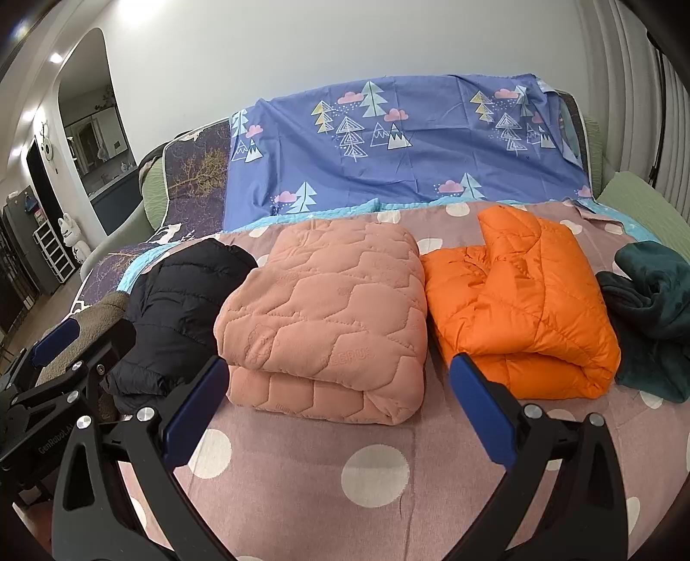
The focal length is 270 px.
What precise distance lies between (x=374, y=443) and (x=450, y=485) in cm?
9.2

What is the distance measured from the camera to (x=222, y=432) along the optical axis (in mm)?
258

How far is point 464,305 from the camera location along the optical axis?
0.751 feet

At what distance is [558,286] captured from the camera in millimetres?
200

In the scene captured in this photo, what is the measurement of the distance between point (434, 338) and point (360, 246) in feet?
0.472

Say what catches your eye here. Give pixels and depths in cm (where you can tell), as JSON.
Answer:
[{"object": "orange jacket", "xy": [521, 314], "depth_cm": 19.1}, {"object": "pink quilted jacket", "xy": [327, 310], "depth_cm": 24.0}, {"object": "crumpled dark-green garment", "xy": [651, 310]}]

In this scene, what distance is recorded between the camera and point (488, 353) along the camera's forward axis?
20.5cm

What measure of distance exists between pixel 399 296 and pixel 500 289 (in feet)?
0.323

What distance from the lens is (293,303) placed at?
0.247 m

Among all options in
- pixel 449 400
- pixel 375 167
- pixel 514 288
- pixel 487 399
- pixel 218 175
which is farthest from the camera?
pixel 218 175

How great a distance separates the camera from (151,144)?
1.145 metres

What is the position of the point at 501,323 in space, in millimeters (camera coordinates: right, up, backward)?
(138, -36, -197)

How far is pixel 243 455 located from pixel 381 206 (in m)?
0.745

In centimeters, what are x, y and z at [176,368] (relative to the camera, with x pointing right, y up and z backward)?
(-19.8, -10.5, -26.3)

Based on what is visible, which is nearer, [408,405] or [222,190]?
[408,405]

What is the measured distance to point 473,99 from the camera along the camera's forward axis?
0.710 m

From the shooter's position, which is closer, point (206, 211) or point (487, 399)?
point (487, 399)

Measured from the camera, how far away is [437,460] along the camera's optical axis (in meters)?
0.201
